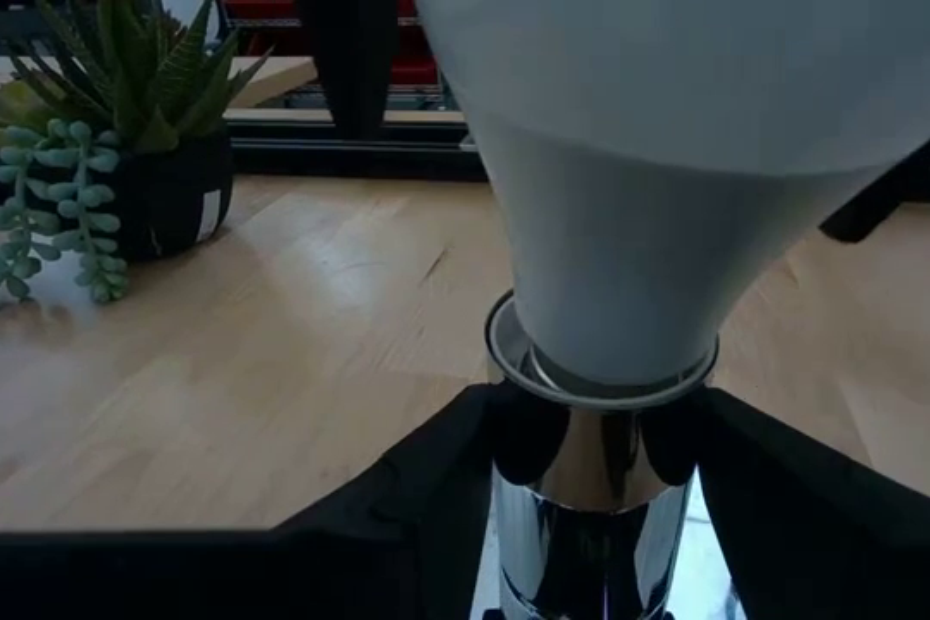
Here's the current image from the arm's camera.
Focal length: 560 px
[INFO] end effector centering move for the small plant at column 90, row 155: 205 millimetres to the left and 38 millimetres up
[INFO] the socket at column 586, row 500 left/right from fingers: 3 millimetres to the left
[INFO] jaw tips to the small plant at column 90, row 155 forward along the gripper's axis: 149 millimetres
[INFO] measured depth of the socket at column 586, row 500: 88 millimetres
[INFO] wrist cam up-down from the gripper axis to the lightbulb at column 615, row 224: 44 millimetres up
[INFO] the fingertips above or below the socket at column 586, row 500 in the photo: above
